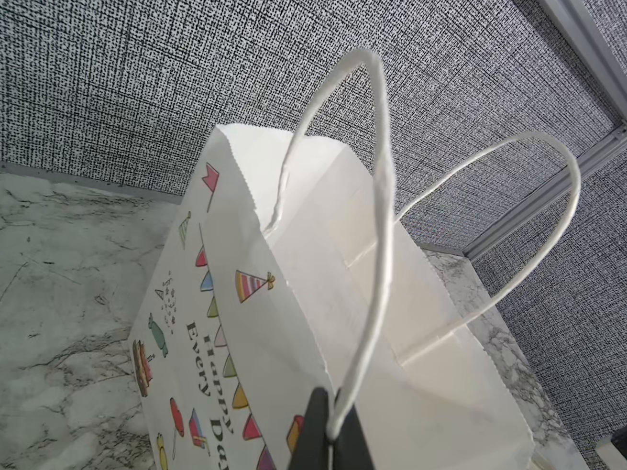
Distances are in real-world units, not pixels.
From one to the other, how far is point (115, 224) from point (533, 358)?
0.902m

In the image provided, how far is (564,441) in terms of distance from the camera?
65.6cm

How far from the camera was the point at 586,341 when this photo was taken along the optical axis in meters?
0.698

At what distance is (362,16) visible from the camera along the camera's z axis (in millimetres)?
390

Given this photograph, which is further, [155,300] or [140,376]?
[140,376]

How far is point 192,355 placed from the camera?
0.208 meters

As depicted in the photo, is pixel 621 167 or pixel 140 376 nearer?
pixel 140 376

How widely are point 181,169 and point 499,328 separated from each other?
78.0 cm

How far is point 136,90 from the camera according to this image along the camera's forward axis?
383 millimetres

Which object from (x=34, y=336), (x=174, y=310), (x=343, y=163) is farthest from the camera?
(x=34, y=336)

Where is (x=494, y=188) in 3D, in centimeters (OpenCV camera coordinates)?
(42.3, -10.2, 73.4)

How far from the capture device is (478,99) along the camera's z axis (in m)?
0.532

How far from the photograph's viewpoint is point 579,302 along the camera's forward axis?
2.338 feet

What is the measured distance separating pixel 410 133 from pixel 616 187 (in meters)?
0.520

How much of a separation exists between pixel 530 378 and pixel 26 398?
0.873 meters

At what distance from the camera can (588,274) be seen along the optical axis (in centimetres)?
70.5

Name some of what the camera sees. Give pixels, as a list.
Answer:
- bag (351,301)
- white cord handle (381,207)

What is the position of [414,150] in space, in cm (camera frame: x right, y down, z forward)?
(18.7, -14.5, 58.0)
